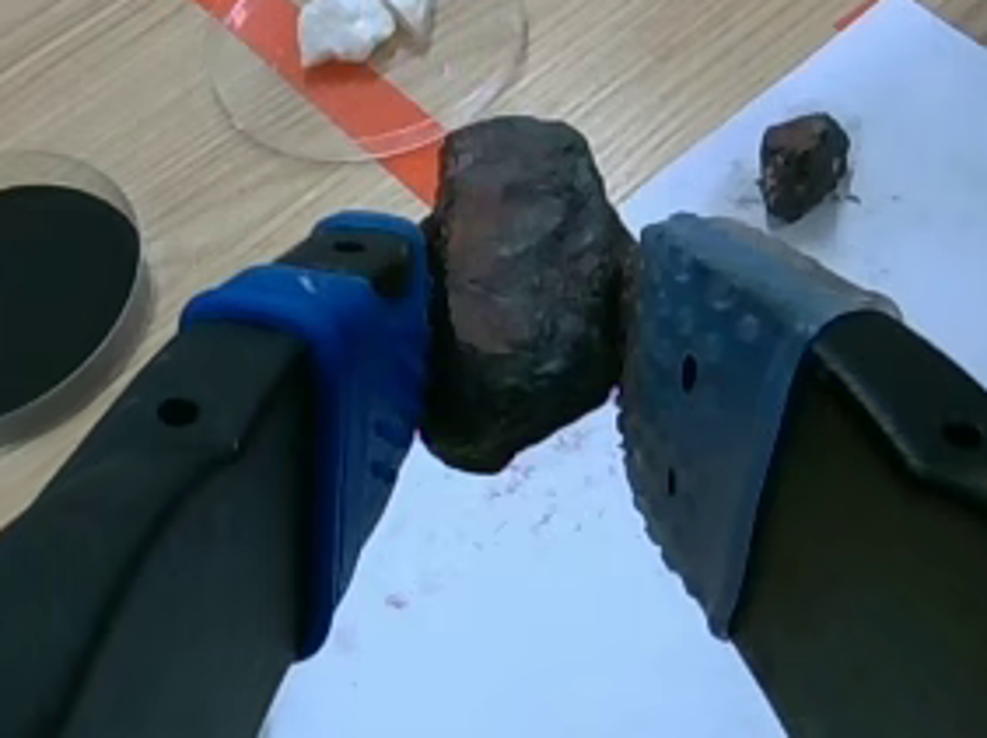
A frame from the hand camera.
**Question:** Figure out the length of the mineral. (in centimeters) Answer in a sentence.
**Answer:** The overall length of the mineral works out to 3.4 cm.

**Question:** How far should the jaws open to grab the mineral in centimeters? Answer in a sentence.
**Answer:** Side to side, the width of the mineral is about 1.9 cm.

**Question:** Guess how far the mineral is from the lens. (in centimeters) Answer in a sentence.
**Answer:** Along the camera's viewing axis, the mineral is 13.4 cm out.

